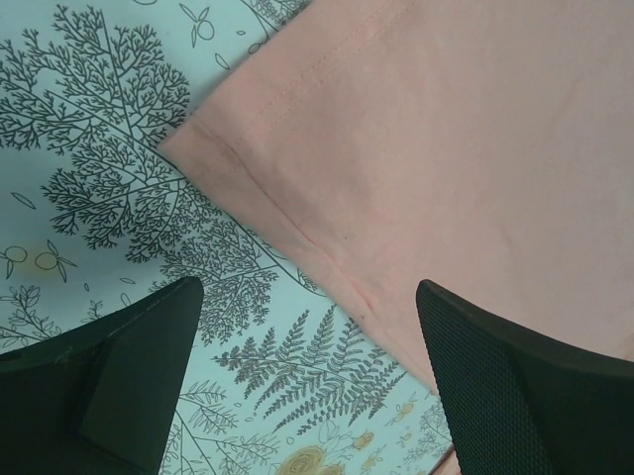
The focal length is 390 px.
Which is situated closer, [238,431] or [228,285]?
[228,285]

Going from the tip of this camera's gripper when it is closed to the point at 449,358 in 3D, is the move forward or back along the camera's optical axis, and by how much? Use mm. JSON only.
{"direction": "back", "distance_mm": 37}

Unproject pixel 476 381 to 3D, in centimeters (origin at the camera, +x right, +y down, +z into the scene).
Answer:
(4.0, 3.4, 9.3)

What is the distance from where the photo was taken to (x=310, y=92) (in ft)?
0.512

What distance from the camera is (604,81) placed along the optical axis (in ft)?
0.824

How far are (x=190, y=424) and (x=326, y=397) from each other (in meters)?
0.088

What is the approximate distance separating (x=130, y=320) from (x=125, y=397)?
0.73 inches

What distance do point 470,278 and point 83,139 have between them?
247 millimetres

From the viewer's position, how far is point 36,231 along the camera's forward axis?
0.130 meters

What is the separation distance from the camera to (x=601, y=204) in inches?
12.81

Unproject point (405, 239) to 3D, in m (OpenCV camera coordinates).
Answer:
(0.055, -0.001, 0.223)

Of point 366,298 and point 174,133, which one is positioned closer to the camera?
point 174,133

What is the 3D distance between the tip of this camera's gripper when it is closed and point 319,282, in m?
0.055

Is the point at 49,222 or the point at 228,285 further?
the point at 228,285

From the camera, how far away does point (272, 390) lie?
0.735ft

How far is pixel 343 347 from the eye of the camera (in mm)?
239

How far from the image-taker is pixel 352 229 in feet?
0.653

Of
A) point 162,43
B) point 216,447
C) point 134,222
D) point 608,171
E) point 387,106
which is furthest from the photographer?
point 608,171

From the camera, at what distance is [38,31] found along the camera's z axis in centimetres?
10.9

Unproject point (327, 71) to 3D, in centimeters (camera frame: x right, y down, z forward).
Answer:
(0.7, -6.8, 15.6)

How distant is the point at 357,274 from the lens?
216 mm

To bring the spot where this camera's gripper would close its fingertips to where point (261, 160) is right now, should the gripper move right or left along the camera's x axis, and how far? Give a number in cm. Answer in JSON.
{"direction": "left", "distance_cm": 1.8}

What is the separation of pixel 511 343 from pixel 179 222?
0.399 ft

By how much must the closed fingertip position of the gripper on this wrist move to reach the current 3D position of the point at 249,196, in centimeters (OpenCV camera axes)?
(-2.4, -3.7, 1.3)

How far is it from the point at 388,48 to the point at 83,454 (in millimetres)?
172

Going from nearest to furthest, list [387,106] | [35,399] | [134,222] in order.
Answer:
1. [35,399]
2. [134,222]
3. [387,106]
